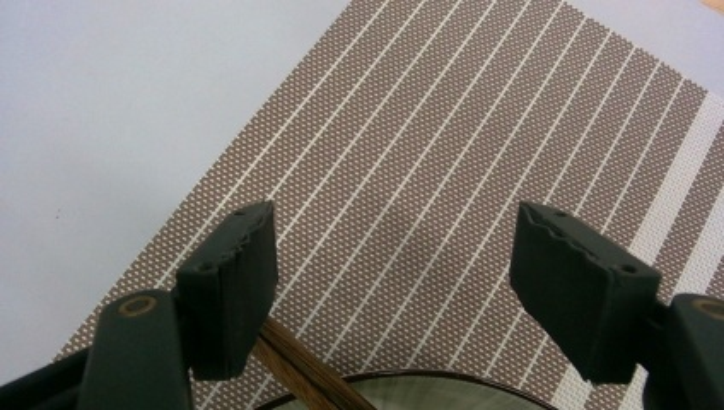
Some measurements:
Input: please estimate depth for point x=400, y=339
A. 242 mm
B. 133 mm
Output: B
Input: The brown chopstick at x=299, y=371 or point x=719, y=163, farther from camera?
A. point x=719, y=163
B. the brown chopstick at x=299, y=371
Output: A
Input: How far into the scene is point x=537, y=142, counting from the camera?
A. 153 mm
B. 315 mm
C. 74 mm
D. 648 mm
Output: A
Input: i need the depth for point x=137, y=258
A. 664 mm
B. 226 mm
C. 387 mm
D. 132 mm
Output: D
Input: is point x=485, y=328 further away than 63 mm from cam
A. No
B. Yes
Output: B
